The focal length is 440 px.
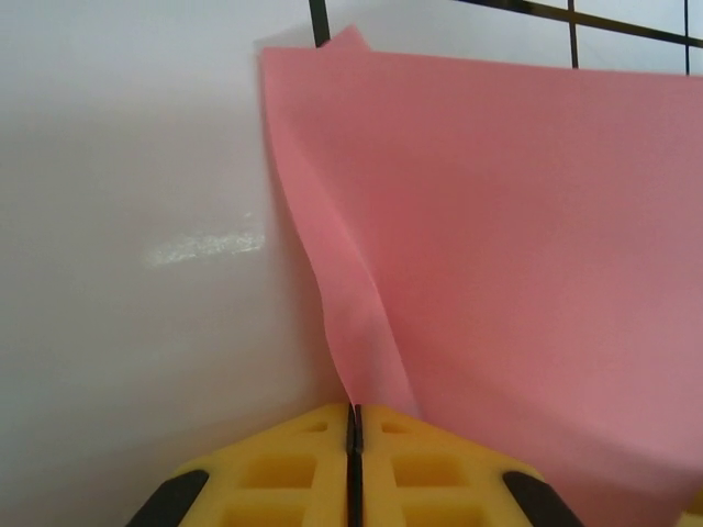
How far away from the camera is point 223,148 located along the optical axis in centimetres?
8.0

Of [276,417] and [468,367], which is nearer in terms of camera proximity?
[276,417]

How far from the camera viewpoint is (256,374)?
0.280 feet

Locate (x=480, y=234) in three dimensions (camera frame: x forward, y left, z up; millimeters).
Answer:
(110, -33, 8)

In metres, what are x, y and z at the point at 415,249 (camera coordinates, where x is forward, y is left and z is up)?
(0.103, -0.016, 0.004)

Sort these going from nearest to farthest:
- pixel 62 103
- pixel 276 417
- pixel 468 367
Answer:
pixel 62 103, pixel 276 417, pixel 468 367

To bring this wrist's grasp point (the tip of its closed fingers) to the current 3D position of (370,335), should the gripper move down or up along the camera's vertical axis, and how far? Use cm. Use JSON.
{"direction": "up", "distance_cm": 1.9}

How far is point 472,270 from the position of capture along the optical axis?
10.9 centimetres

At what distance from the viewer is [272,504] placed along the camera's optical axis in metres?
0.058

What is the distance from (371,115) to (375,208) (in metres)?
0.020

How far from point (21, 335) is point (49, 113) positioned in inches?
1.31

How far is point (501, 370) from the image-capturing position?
113 millimetres

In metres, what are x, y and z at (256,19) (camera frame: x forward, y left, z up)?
(0.082, 0.018, 0.047)

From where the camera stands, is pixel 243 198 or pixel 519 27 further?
pixel 519 27

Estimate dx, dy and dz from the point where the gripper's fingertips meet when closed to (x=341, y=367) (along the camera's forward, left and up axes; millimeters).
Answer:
(1, 3, 12)

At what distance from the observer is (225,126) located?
8.0cm

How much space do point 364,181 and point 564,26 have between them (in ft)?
0.331

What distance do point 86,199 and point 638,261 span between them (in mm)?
141

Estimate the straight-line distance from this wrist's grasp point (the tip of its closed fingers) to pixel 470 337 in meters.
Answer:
0.037

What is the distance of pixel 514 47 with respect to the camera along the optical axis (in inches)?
4.98

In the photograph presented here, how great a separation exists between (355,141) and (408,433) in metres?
0.059

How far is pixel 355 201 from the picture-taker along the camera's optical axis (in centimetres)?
9.5

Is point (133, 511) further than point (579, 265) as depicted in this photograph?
No

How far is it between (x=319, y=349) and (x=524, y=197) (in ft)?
0.221

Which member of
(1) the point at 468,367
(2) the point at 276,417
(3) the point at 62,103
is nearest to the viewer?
(3) the point at 62,103

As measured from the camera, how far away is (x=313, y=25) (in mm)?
89

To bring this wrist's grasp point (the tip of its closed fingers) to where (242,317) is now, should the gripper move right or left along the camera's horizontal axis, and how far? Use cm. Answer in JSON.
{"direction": "left", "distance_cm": 2.2}
